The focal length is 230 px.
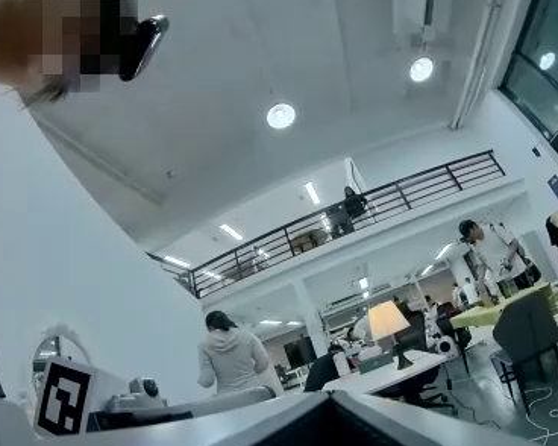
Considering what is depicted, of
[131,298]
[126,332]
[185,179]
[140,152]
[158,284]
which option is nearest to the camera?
[126,332]

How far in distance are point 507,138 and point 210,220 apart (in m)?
7.144

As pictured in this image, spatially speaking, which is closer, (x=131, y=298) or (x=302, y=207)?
(x=131, y=298)

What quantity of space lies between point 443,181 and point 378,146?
1.767m

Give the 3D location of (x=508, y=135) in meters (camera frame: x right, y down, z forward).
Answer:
(4.555, -2.195, 3.372)

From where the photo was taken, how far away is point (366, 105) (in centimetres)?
532.0

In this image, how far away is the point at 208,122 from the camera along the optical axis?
201.19 inches

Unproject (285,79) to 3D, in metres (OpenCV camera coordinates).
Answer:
(0.028, -2.964, 4.657)

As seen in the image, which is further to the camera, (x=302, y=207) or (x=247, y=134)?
(x=302, y=207)

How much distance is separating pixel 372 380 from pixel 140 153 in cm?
615.2

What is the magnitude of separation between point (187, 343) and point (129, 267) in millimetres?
1004

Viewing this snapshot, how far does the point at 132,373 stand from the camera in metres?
1.542

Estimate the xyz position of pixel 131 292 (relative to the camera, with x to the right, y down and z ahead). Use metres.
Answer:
(-1.415, 0.569, 2.019)

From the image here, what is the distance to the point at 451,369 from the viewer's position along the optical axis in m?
2.129

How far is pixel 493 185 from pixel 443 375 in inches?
153.78

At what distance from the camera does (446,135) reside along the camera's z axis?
4724 millimetres

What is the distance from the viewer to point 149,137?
5.019 metres

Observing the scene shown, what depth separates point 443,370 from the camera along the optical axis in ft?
7.287

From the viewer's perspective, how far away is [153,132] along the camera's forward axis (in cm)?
497.1

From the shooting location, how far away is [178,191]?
6417 mm

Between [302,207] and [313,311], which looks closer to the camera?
[313,311]

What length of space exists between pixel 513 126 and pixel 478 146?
1.098 metres

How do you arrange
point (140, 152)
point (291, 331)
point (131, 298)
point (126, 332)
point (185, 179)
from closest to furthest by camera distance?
1. point (126, 332)
2. point (131, 298)
3. point (140, 152)
4. point (185, 179)
5. point (291, 331)
